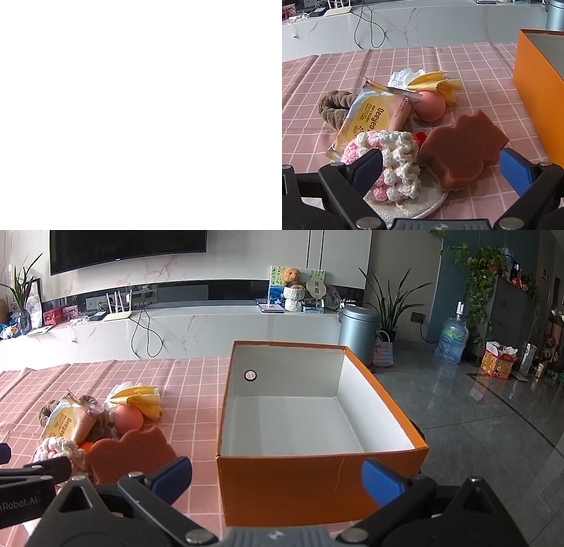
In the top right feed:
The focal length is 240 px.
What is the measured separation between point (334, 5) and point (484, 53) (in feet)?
4.922

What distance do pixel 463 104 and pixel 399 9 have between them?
51.30 inches

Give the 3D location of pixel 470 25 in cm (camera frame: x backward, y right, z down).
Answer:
(-160.8, 33.0, -63.1)

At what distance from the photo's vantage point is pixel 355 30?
1.606 meters

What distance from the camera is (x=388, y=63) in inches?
24.56

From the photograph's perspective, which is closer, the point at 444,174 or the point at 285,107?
the point at 444,174

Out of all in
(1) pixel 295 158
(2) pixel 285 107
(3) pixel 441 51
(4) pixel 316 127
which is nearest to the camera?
(1) pixel 295 158

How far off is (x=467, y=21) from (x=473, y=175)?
1.526 metres

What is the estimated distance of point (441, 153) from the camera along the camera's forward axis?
0.284m

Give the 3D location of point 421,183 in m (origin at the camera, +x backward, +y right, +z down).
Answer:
(-0.298, -0.002, 0.086)

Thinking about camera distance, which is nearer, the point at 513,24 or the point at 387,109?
the point at 387,109

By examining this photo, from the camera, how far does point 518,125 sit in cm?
40.1

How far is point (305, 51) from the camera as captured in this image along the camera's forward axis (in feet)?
5.546

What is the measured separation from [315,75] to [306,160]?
0.318 m

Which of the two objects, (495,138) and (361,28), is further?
(361,28)

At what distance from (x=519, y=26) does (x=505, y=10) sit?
17.3 cm

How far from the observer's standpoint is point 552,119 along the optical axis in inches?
12.43

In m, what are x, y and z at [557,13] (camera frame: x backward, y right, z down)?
(-1.354, 0.913, -0.681)

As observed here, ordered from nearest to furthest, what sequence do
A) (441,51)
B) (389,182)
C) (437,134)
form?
(389,182)
(437,134)
(441,51)

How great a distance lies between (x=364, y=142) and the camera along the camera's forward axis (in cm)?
28.2

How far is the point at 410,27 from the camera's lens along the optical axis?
1.613m

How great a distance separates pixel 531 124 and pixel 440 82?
178mm

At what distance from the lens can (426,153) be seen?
286mm
